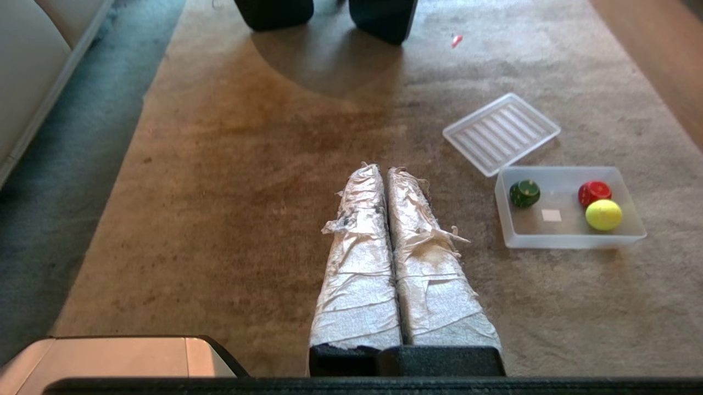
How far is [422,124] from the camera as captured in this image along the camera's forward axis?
0.999m

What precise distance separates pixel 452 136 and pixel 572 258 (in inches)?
16.25

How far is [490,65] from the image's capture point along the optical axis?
112.1 cm

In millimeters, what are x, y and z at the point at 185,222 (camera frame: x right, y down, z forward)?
(-413, 51, 868)

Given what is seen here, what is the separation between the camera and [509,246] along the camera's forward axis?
795mm

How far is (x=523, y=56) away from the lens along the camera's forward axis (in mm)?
1139

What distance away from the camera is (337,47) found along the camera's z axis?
1.201 meters

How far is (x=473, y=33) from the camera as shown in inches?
47.69

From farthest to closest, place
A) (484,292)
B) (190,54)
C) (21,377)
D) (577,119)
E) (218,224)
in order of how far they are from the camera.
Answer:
(190,54) > (577,119) > (218,224) > (484,292) > (21,377)

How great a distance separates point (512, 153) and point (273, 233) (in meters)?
0.644

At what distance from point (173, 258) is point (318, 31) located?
0.907m

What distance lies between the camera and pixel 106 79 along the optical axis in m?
1.171

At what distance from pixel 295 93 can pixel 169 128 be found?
38.5cm

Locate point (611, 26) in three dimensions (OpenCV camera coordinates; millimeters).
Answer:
(894, -612, 1216)

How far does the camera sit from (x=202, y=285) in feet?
2.571

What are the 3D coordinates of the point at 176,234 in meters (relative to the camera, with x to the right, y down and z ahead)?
(-0.427, 0.079, 0.853)

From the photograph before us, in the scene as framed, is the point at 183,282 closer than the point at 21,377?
No

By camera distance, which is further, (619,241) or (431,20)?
(431,20)

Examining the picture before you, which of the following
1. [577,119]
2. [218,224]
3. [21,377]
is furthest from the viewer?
[577,119]

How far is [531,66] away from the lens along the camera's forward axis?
1.112 m

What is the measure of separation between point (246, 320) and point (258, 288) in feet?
0.232

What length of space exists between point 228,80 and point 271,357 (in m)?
0.858

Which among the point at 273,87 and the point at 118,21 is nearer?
the point at 273,87
